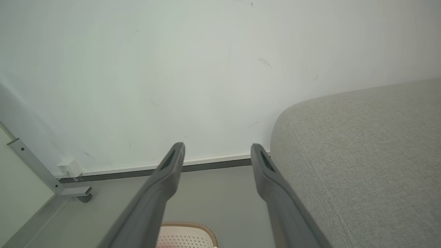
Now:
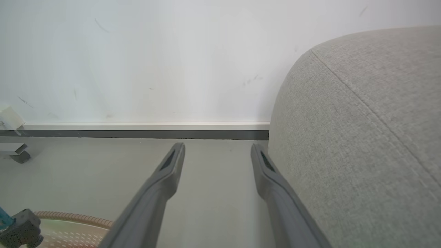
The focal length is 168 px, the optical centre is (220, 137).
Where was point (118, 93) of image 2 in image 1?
[161, 143]
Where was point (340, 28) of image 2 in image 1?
[303, 89]
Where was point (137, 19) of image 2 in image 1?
[178, 98]
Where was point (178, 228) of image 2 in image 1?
[217, 232]
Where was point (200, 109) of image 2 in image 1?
[219, 147]
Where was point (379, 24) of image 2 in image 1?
[327, 83]
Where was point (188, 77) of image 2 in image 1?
[210, 128]
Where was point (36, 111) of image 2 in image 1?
[94, 161]
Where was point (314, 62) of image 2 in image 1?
[284, 122]
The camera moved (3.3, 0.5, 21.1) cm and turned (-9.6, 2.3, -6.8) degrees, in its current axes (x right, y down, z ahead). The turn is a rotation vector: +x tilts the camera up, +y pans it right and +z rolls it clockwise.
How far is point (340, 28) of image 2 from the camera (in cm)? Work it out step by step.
Same point in image 1: (303, 89)
Lens distortion: too large to triangulate
Estimated depth ≈ 33.8 cm
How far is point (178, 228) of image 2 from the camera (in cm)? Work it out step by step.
Same point in image 1: (217, 232)
Lens distortion: small
With the camera's turn undone = (217, 232) rotated by (9.6, -2.3, 6.8) degrees = (202, 197)
Shift in y = 197 - 228 = -31 px
Pixels from centre = 197 - 137 = 60 px
Depth = (focal length · move down - pixels from centre · move ahead) / shift = (168 · 0.5 - 60 · 21.1) / (-31) = (84 - 1266) / (-31) = -1182 / (-31) = 38.1 cm
